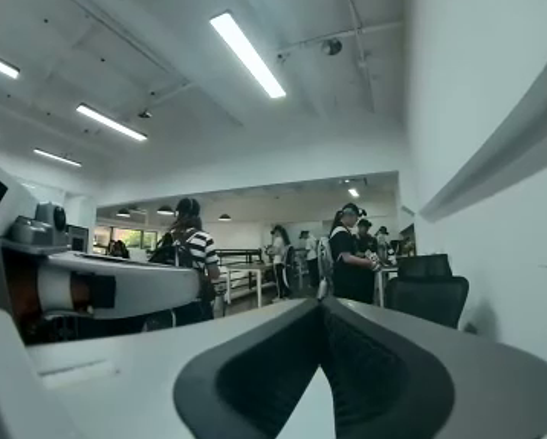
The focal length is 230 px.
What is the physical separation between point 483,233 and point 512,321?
0.52m

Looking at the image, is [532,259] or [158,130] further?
[158,130]

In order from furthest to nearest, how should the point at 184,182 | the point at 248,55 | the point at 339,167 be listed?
the point at 184,182 > the point at 339,167 > the point at 248,55

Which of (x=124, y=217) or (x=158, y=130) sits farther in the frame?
(x=124, y=217)

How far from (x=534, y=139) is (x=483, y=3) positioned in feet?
1.63

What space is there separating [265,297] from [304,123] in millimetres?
3345

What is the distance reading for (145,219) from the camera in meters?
5.96

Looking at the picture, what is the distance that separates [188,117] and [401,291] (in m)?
4.26

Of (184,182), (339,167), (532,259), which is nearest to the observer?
(532,259)

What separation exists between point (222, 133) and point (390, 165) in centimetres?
298.9

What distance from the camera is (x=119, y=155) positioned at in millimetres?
5669

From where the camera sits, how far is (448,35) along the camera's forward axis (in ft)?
2.16

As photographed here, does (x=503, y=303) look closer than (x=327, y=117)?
Yes

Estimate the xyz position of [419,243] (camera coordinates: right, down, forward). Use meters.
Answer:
(1.801, 0.350, 2.523)

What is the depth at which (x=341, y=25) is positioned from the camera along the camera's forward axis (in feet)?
5.49

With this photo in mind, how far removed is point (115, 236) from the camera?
6077mm

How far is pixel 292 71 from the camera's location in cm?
243.4

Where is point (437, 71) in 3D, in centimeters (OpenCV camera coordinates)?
(91.1, -84.5, 93.3)

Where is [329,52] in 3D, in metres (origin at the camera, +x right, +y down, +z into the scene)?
(0.443, -1.480, 1.691)

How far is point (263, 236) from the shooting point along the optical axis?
4.78m

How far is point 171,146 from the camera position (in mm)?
4712

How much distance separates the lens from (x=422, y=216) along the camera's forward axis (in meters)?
2.45

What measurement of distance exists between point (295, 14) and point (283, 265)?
3643 mm
